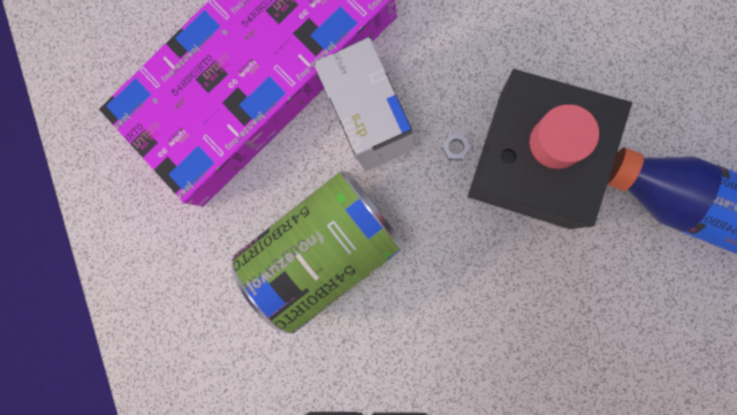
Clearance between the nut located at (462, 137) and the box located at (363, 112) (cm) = 2.3 centimeters
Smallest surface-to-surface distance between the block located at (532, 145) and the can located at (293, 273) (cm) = 6.2 centimeters
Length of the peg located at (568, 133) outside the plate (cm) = 2.7 centimeters
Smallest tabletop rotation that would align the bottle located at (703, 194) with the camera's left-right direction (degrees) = 24 deg
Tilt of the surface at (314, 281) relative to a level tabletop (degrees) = 31 deg
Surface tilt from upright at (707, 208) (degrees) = 66 deg
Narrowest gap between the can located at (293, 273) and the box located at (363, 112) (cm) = 1.0 centimeters
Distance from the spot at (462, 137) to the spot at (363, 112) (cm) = 9.7 centimeters
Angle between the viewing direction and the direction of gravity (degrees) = 7 deg
